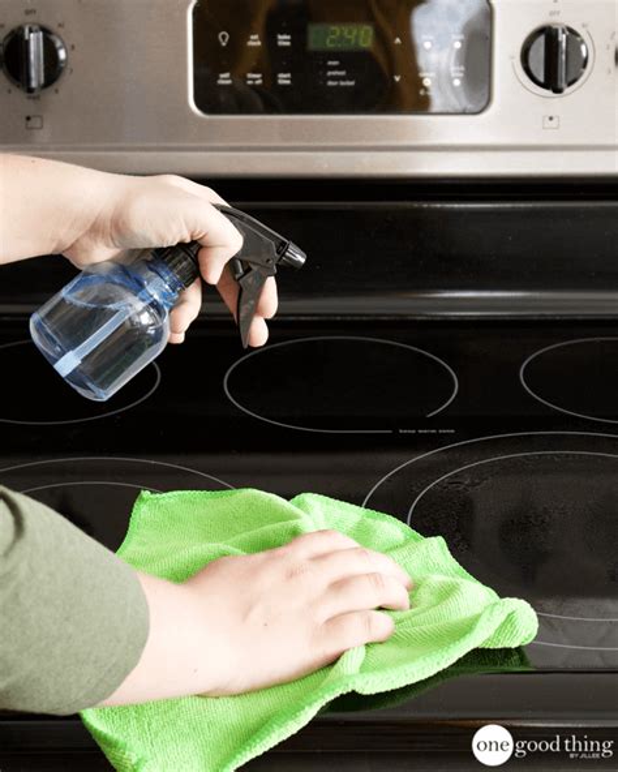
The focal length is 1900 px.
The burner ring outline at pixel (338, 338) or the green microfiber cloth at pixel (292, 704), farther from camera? the burner ring outline
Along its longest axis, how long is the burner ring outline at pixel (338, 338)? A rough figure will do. 0.2 meters
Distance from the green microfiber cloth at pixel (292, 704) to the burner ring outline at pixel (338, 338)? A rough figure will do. 0.6 meters
